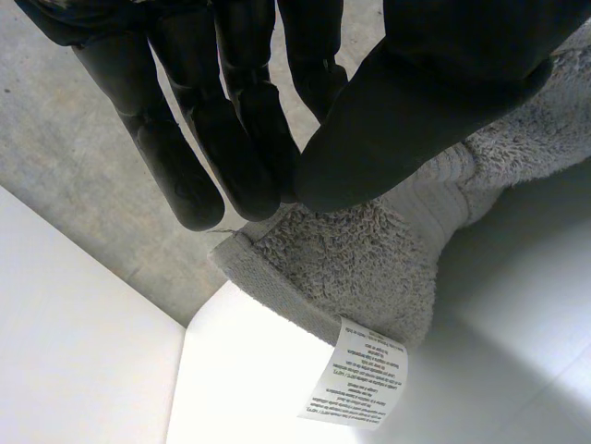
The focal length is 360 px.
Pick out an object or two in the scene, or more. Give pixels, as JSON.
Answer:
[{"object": "white care label", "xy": [355, 375]}]

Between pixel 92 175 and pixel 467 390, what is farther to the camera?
pixel 92 175

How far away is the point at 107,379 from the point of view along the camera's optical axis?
1.453 feet

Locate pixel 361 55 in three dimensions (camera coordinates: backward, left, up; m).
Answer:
(-0.651, -0.117, 0.307)

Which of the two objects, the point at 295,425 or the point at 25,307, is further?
the point at 25,307

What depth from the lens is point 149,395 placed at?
47.2cm

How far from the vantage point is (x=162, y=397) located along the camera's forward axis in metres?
0.49

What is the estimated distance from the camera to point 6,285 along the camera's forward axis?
440 millimetres

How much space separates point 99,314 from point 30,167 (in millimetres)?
275

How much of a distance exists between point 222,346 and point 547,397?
0.41 metres

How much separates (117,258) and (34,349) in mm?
258

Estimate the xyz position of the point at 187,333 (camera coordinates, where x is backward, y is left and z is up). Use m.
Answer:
(-0.646, 0.194, -0.193)

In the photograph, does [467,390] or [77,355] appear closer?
[467,390]

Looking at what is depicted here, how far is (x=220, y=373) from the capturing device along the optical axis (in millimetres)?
436

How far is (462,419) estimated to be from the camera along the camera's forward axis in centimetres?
17.3

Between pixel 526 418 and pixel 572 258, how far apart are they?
89mm

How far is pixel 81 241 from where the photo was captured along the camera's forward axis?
627 millimetres

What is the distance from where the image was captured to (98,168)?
60.7 cm
